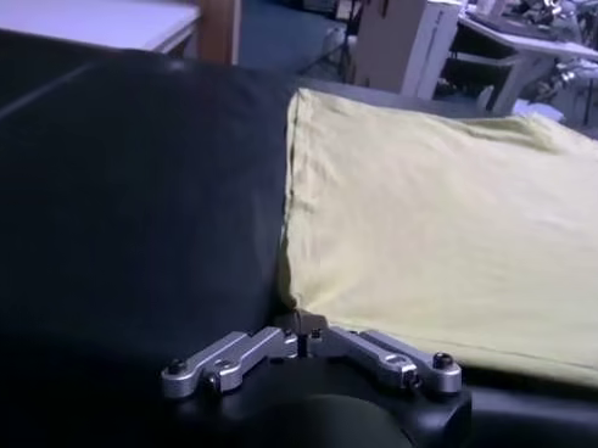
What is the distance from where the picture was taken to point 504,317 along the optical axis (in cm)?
29.6

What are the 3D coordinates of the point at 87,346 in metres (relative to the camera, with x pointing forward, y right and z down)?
(0.226, -0.123, 0.071)

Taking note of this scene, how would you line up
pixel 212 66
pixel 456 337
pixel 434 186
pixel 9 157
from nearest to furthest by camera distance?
pixel 456 337 → pixel 9 157 → pixel 434 186 → pixel 212 66

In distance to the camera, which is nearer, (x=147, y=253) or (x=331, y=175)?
(x=147, y=253)

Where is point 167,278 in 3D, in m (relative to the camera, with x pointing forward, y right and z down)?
(0.278, -0.093, 0.038)

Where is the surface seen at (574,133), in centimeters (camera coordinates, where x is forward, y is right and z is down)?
(68.1, 45.8, -15.1)

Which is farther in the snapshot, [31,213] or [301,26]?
[301,26]

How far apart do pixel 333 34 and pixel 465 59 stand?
129.7cm

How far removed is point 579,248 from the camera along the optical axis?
390mm

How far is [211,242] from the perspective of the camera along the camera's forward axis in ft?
1.03

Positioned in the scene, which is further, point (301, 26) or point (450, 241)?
point (301, 26)

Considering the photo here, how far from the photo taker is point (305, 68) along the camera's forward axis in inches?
138.19

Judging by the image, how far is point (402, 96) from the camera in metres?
0.69

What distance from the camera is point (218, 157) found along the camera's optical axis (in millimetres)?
426

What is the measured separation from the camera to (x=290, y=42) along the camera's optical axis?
13.723ft

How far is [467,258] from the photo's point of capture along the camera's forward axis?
348 mm

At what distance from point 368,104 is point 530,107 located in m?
2.61

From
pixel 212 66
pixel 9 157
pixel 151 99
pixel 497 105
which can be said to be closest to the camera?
pixel 9 157

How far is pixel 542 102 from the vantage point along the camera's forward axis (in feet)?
9.31

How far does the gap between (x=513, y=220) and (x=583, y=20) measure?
2897 millimetres

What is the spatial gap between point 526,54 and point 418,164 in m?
1.29

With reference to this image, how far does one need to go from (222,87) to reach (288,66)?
3.15 metres

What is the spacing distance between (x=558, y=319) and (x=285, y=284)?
0.20 m
